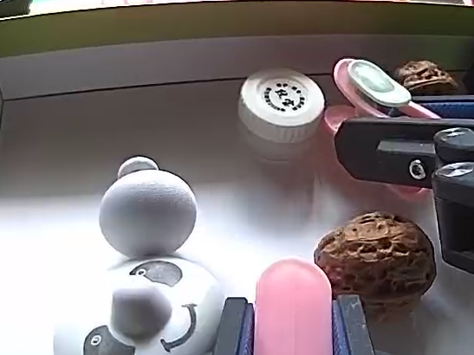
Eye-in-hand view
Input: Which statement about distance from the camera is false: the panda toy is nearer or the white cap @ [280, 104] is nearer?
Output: The white cap is nearer.
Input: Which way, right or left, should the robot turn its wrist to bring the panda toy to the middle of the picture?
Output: Left.
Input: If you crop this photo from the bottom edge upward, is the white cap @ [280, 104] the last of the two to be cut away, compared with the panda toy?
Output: Yes.
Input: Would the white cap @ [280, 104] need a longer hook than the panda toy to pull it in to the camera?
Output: Yes.
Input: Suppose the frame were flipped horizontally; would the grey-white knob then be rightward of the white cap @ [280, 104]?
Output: Yes.
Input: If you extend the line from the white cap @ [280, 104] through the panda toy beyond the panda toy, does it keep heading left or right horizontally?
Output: Left.
